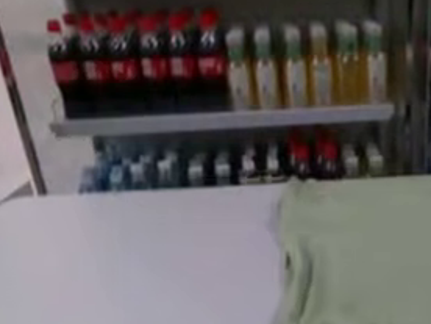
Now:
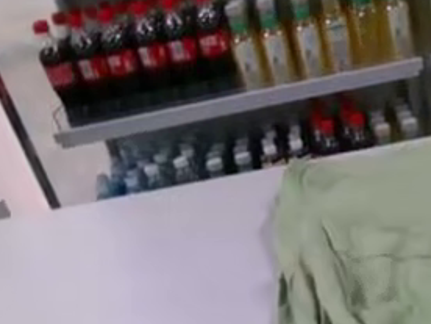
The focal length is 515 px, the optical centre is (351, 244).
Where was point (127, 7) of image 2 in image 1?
[135, 20]
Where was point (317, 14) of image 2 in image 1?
[307, 54]
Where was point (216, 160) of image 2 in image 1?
[197, 168]
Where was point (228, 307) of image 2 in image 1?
[228, 278]
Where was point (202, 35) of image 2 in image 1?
[201, 56]
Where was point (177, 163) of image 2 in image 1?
[161, 166]
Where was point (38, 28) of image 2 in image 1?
[51, 27]
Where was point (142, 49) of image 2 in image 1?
[145, 60]
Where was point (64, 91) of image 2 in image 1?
[66, 86]
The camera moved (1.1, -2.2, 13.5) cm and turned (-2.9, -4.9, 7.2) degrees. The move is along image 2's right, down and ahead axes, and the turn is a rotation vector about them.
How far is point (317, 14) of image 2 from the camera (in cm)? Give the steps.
Match in image 1: (307, 54)
Lens distortion: small
With the camera's turn undone = (307, 54) rotated by (2.9, 4.9, -7.2) degrees = (325, 29)
Parallax in y = 29 - 14 = 15 px
Pixels from centre = 29 - 244 = -215 px
Depth = (focal length * move down - pixels from centre * move ahead) / parallax = (515 * (-2.2) - (-215) * 13.5) / 15 = (-1133 - (-2902.5)) / 15 = 1769.5 / 15 = 118.0 cm
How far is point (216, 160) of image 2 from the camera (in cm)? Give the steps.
Match in image 1: (197, 168)
Lens distortion: small
With the camera's turn undone = (197, 168) rotated by (2.9, 4.9, -7.2) degrees = (233, 160)
Parallax in x = 233 - 216 = 17 px
Pixels from centre = 233 - 351 = -118 px
Depth = (focal length * move right - pixels from centre * move ahead) / parallax = (515 * 1.1 - (-118) * 13.5) / 17 = (566.5 - (-1593)) / 17 = 2159.5 / 17 = 127.0 cm
